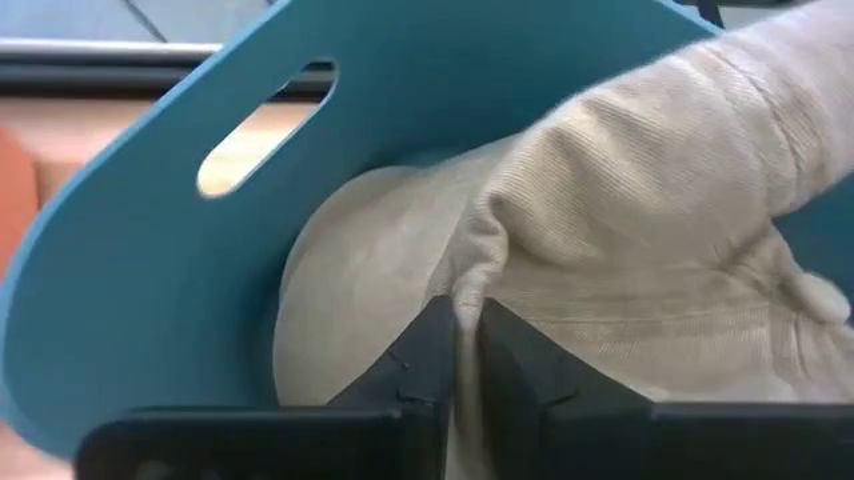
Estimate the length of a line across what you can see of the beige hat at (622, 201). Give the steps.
Real size ~ 16.4 cm
Edge pixels: (324, 203), (807, 201)
Size in pixels = sqrt((807 - 324)**2 + (203 - 201)**2) = 483 px
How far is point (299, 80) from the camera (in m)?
0.241
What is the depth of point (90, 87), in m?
0.238
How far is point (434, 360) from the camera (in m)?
0.071
